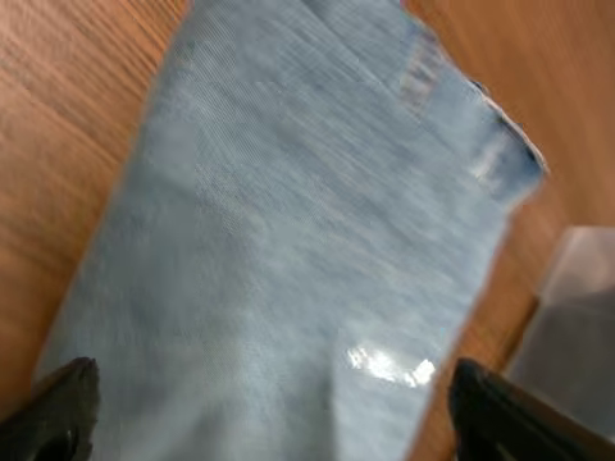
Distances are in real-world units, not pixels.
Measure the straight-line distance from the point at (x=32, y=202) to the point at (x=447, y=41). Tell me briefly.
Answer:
Straight line: 8.7 in.
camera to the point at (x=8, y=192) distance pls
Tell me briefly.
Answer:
About 5.1 in from the camera.
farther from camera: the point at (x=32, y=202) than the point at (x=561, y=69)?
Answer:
No.
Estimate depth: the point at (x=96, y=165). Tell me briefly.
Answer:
It's 5.7 in away.
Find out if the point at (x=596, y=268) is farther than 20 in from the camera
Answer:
No.
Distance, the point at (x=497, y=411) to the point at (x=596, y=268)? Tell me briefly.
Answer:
Around 11.6 in.
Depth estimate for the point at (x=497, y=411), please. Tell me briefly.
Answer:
Maybe 3.0 in.
